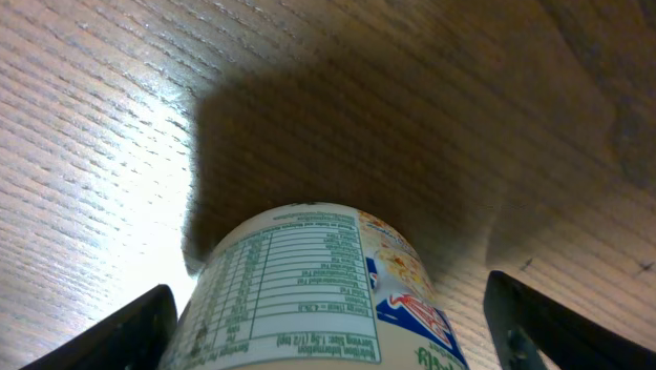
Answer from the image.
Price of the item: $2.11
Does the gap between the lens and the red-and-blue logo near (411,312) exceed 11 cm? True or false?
False.
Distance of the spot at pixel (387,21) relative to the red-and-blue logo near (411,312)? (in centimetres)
6.1
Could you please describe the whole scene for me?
A rounded container with a printed label sits at the bottom of the view, between two dark, blurry gripper fingers. The label has a pale green panel of text beside a colourful section with blue, red and yellow. Behind it is a brown wood-grain surface with a bright patch of glare on the left and dark shadows.
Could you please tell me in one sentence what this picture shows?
The picture shows a close view of a rounded, labelled package between two dark gripper tips, with a brown wooden-looking surface behind it.
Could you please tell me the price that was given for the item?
The price given is $2.11.
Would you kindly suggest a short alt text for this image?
A labelled container between dark gripper fingers over a wood-grain surface.
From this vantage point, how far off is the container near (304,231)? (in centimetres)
7.9
